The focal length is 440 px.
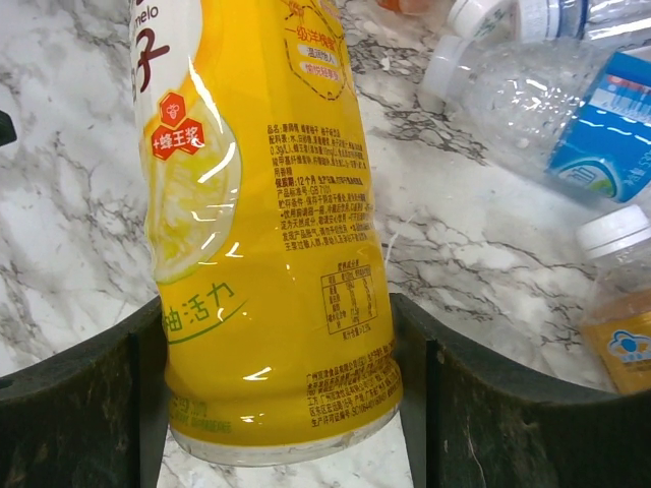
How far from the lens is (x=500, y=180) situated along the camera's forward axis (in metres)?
0.264

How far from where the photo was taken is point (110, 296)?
1.105 ft

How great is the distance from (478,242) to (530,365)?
7.5 centimetres

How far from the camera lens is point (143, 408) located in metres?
0.106

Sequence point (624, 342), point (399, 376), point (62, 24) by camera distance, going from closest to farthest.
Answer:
point (399, 376) < point (624, 342) < point (62, 24)

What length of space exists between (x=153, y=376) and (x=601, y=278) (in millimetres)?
230

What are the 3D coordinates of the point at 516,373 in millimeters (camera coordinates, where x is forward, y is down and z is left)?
(82, 24, -35)

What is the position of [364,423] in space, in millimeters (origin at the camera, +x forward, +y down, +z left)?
(101, 41, -9)

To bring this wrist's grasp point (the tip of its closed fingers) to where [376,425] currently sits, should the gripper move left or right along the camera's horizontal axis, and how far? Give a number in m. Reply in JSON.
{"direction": "right", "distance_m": 0.026}

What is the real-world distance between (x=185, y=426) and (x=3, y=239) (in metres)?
0.374

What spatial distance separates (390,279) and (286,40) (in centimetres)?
19.4

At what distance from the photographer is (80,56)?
362mm

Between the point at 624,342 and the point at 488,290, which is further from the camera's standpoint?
the point at 488,290

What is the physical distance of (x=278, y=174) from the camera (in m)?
0.099

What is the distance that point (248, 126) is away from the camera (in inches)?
3.89

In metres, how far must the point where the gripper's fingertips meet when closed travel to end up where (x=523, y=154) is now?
0.154

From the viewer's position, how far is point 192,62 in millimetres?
100

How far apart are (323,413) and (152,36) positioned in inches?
3.83

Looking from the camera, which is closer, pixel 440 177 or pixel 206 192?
pixel 206 192

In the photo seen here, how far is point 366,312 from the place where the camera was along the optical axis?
107 millimetres

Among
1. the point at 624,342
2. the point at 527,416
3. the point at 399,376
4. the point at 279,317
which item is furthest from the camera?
the point at 624,342

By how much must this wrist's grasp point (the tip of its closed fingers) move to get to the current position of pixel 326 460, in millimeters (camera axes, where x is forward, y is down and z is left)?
(133, 120, -14)

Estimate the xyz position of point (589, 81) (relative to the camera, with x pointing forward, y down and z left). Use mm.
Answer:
(200, -72, -117)

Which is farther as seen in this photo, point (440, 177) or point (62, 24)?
point (62, 24)

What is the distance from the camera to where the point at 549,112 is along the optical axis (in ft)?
0.684

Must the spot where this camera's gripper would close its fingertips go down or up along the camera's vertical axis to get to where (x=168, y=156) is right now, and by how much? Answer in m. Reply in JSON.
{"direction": "up", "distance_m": 0.040}

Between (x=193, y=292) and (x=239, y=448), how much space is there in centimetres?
3.6
